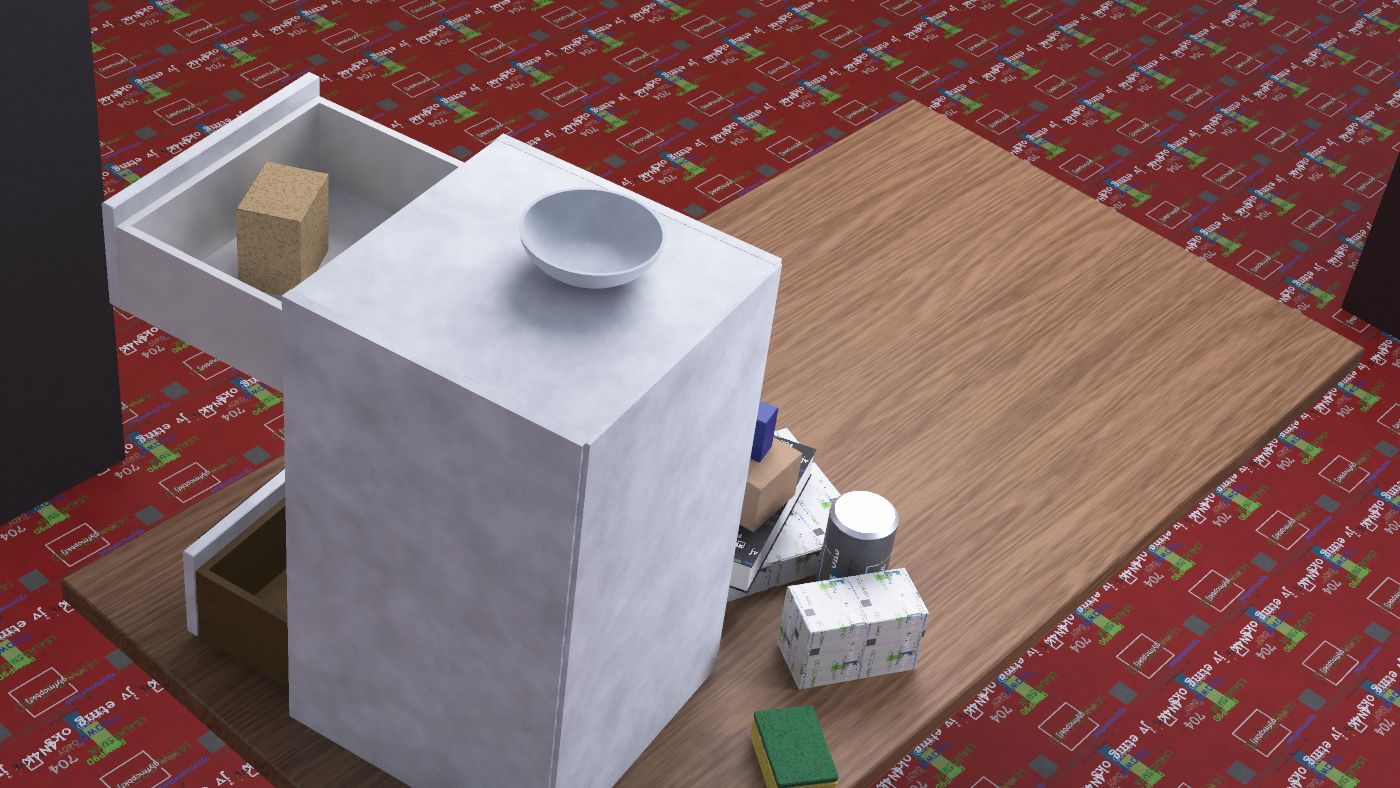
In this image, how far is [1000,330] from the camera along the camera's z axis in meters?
2.529

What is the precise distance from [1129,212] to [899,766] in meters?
1.566

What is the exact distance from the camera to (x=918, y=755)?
3.211 metres

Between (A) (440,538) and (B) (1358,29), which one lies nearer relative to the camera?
(A) (440,538)

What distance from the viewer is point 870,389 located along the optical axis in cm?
242.2

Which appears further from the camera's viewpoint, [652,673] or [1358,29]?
[1358,29]

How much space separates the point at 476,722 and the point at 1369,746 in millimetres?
1929

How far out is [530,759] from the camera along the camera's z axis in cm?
181.6

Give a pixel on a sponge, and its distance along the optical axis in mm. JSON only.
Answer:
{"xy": [792, 749], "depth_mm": 1970}

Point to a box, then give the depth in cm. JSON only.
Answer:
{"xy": [852, 628], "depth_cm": 203.6}

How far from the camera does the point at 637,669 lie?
188.3cm

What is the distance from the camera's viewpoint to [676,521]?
1.812m

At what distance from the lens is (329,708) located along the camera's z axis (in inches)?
76.33

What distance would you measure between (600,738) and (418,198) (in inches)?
18.97

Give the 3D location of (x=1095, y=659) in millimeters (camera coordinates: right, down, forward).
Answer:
(610, 409, 3399)

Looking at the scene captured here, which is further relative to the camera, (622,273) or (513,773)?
(513,773)

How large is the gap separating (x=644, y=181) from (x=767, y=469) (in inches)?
86.57

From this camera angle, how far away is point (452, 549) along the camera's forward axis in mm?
1724

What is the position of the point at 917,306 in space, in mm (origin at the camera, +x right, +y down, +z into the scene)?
(251, -101, 2546)
